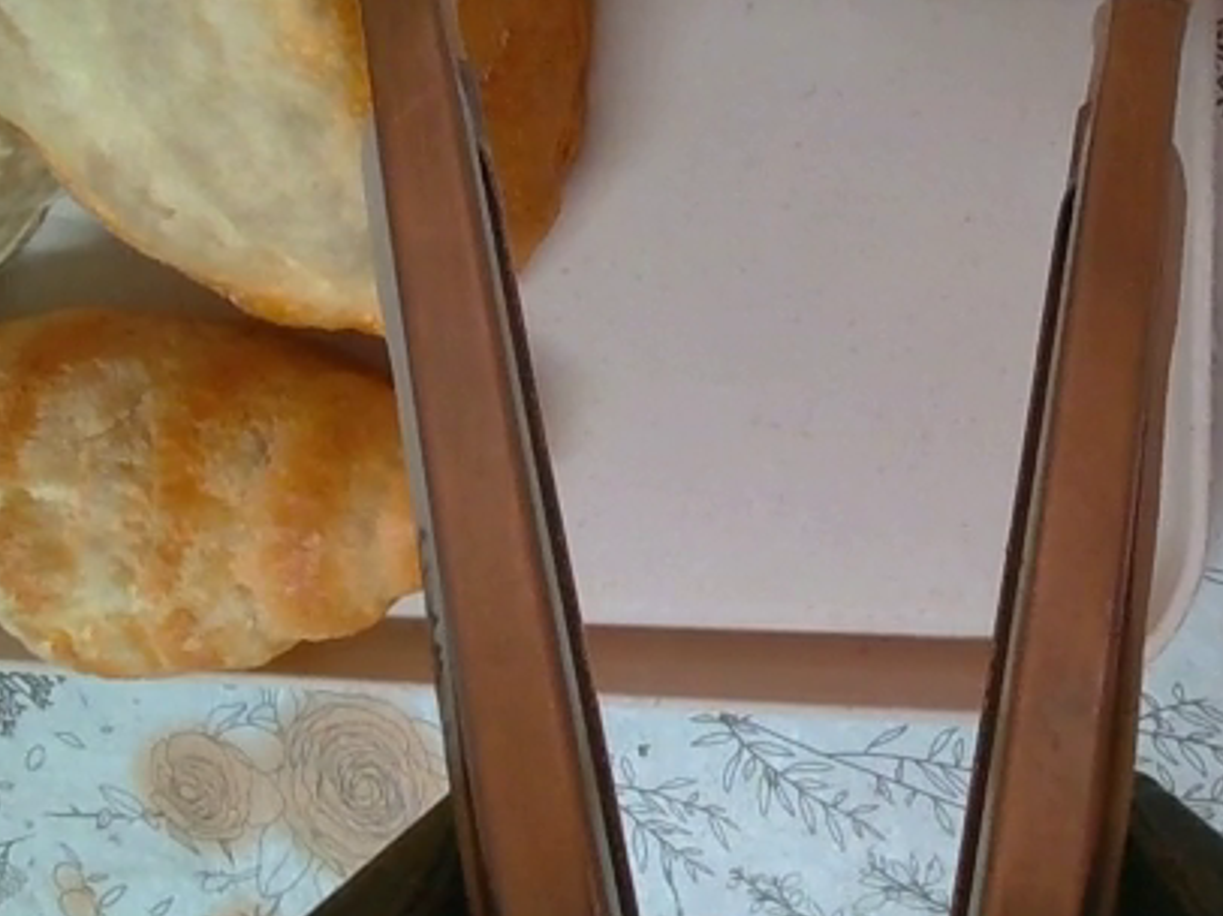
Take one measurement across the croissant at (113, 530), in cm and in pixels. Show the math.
Actual size: about 6.3 cm
Edge pixels: (102, 312), (121, 673)
Size in pixels = sqrt((121 - 102)^2 + (673 - 312)^2) = 361 px
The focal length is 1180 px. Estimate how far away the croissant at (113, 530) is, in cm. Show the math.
Distance from the camera = focal length * actual size / size in pixels = 1180 * 6.3 / 361 = 20.6 cm
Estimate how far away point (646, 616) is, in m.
0.216
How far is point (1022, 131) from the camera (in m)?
0.184
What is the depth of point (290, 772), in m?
0.249
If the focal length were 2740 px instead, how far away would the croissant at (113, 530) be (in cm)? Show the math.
Distance from the camera = focal length * actual size / size in pixels = 2740 * 6.3 / 361 = 47.8 cm
